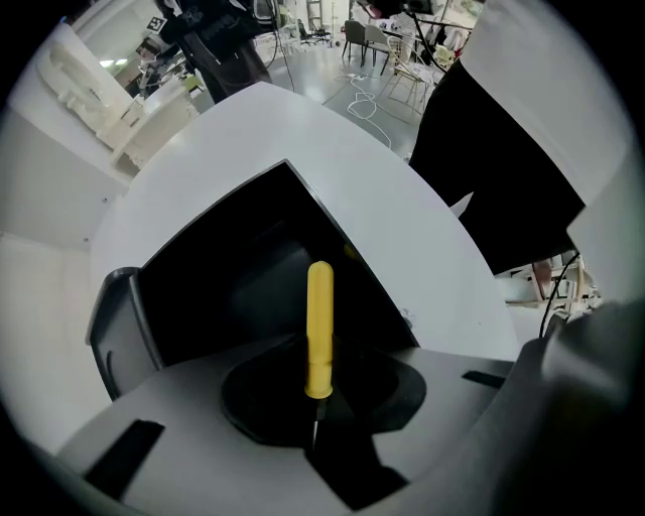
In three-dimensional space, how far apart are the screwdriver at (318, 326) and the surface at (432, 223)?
5.2 inches

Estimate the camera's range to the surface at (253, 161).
5.4 inches

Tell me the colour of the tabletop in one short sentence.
The tabletop is white.

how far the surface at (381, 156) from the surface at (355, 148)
1.2 inches

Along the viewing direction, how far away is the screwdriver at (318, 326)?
3.9 inches

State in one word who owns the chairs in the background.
Unknown

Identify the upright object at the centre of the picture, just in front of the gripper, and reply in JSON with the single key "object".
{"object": "screwdriver"}

